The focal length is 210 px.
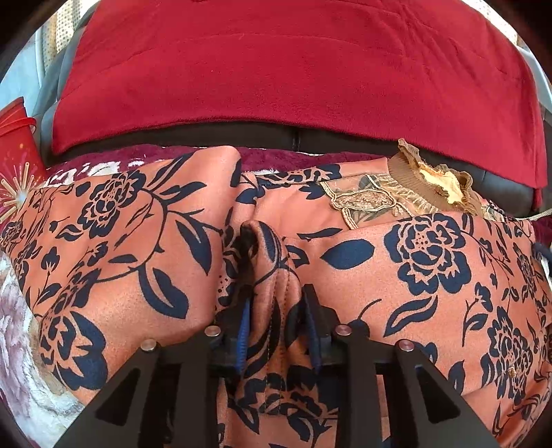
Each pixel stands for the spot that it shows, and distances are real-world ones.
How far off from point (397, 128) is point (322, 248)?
0.223 meters

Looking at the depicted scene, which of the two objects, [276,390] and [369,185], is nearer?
[276,390]

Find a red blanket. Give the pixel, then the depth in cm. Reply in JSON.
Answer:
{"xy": [293, 69], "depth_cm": 20.7}

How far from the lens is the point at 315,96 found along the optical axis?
0.220 meters

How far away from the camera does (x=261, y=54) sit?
20.1 centimetres

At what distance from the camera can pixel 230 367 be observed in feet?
0.204

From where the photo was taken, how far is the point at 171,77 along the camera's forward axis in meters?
0.210

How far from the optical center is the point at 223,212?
0.114 metres

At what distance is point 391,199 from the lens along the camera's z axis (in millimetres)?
149

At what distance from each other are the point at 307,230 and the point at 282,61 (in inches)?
9.04

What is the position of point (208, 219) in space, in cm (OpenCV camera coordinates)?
(-3.4, -0.8, 10.5)

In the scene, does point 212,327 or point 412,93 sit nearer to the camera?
point 212,327

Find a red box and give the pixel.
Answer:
(15,145)

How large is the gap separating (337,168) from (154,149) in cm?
19.6

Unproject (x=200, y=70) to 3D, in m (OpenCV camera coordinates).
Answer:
(-0.101, -0.224, 0.209)

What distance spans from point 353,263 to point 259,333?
6.2 cm

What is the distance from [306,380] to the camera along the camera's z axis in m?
0.078

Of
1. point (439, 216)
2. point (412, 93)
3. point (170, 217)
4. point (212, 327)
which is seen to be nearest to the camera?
point (212, 327)

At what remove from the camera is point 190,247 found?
96 mm
